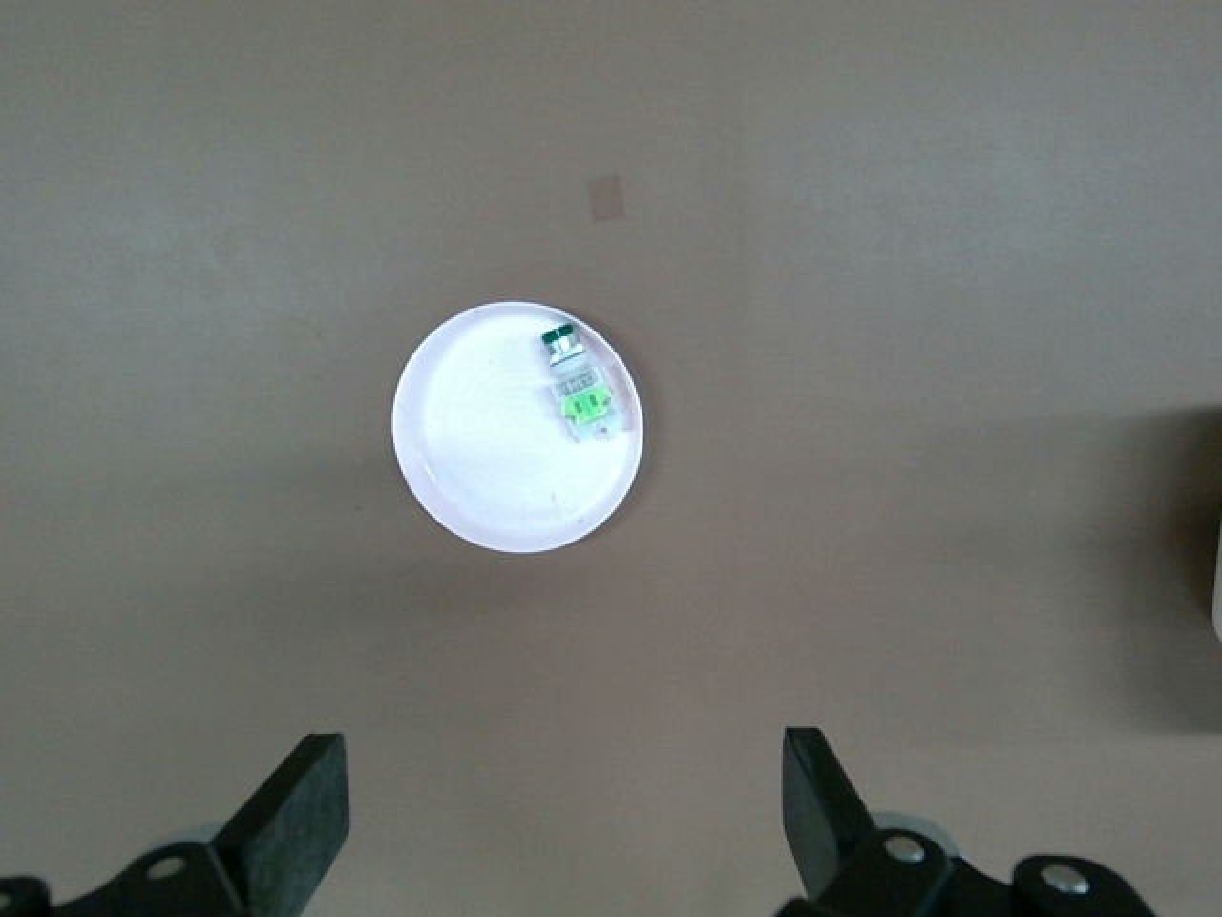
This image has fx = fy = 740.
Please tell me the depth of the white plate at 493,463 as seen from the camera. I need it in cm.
56.3 centimeters

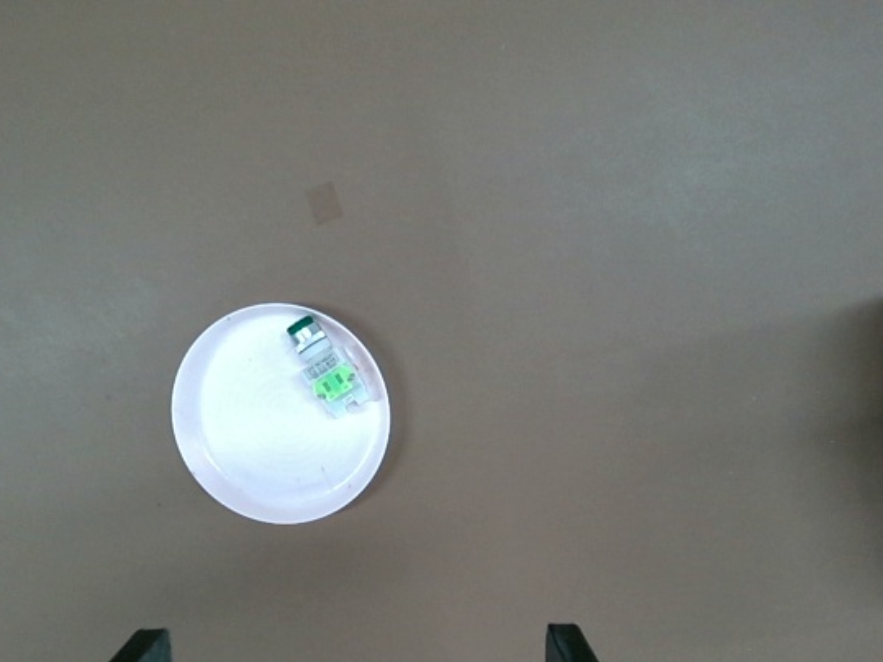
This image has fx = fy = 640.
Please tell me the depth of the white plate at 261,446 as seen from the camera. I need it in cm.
54.7 centimeters

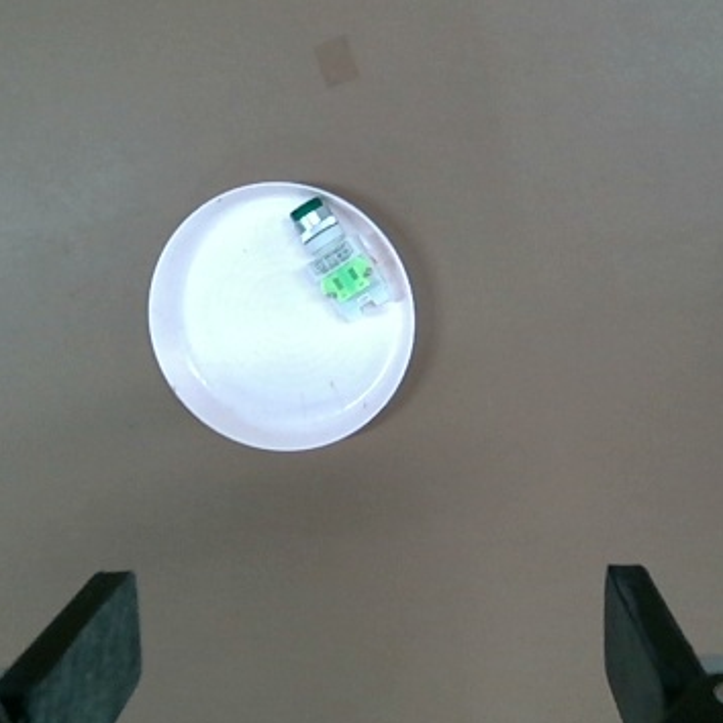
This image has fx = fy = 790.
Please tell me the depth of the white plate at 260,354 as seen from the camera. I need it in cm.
56.0 centimeters

